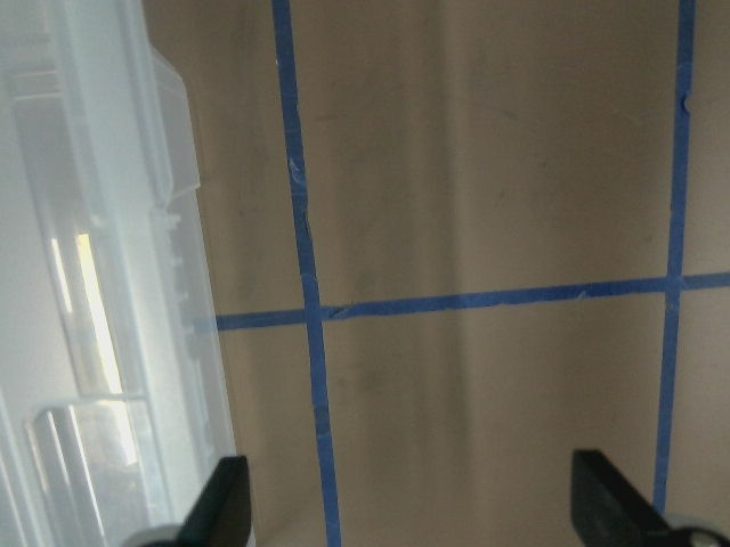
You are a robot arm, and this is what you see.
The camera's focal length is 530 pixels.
Q1. Give me the range from the camera to the spot at pixel (418, 407). In centimeters, please.
A1. 35.5 cm.

Q2. Distance, the spot at pixel (265, 339) to the spot at pixel (640, 337), in centimeters?
A2. 24.8 cm.

Q3. Estimate the true distance between the spot at pixel (572, 132) and the spot at pixel (580, 315). In centimeters, please.
A3. 11.7 cm.

Q4. In this picture, how far from the camera is the spot at pixel (582, 511), in centimeters?
A4. 13.8 cm.

Q5. Camera-to-spot at pixel (265, 339) range, in centimeters?
A5. 33.8 cm.

Q6. Between the spot at pixel (418, 407) and the spot at pixel (400, 438), how far is it, in centimeters?
A6. 2.5 cm.

Q7. Tell me the distance from the camera to the spot at pixel (580, 315). In centimeters, please.
A7. 34.8 cm.

Q8. Estimate the camera's range to the spot at pixel (640, 337). In centimeters, please.
A8. 35.4 cm.

